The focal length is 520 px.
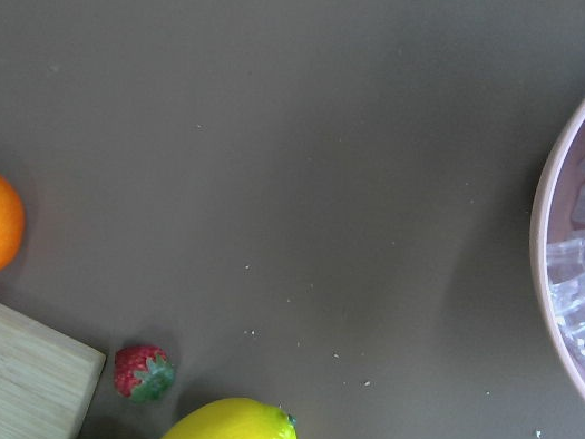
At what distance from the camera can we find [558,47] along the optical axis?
275mm

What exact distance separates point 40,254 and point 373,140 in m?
0.222

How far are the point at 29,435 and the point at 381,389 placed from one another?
0.217 metres

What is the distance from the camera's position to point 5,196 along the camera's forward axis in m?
0.312

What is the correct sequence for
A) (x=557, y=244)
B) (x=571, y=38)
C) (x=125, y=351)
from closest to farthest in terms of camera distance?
(x=557, y=244) < (x=571, y=38) < (x=125, y=351)

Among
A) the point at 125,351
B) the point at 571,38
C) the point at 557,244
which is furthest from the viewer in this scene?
the point at 125,351

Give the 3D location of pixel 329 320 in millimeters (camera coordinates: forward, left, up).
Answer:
(306, -22, -60)

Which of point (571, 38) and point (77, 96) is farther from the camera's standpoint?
point (77, 96)

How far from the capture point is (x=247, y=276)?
1.028 ft

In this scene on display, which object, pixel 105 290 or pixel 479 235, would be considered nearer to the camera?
pixel 479 235

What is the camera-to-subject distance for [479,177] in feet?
0.939

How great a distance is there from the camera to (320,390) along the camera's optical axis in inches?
12.18

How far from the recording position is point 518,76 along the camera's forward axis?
280mm

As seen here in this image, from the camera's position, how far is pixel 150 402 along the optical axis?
32.8cm

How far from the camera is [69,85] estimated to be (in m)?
0.326

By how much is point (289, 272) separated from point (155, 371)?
0.095 metres

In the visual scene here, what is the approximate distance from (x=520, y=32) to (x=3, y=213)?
0.312 m

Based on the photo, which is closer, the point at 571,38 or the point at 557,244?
the point at 557,244

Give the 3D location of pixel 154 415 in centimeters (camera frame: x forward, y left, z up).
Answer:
(32.8, 8.6, -12.2)

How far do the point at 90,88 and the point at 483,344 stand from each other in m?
0.281

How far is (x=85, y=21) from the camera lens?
322 mm

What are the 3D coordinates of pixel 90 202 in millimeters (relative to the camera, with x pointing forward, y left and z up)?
(328, 126, 11)

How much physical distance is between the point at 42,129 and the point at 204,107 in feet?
0.349
